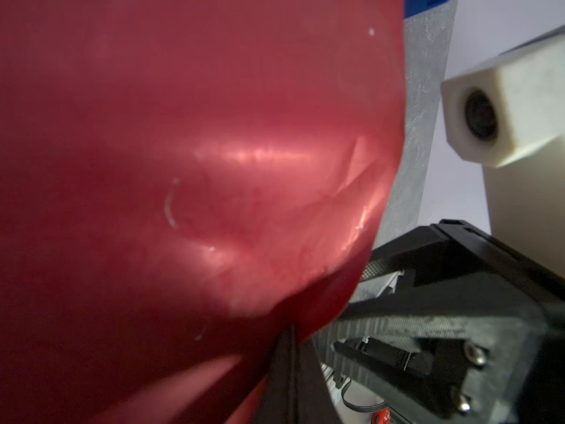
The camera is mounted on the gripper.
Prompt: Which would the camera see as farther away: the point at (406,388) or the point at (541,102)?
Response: The point at (406,388).

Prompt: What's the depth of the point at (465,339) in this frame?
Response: 7.9 cm.

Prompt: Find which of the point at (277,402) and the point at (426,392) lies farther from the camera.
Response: The point at (426,392).

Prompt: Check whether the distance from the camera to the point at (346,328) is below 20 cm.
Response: Yes.

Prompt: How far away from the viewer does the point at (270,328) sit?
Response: 8.7 cm.

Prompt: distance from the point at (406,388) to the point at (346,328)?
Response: 3.8 cm.

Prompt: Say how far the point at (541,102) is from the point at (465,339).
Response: 7.1 cm.

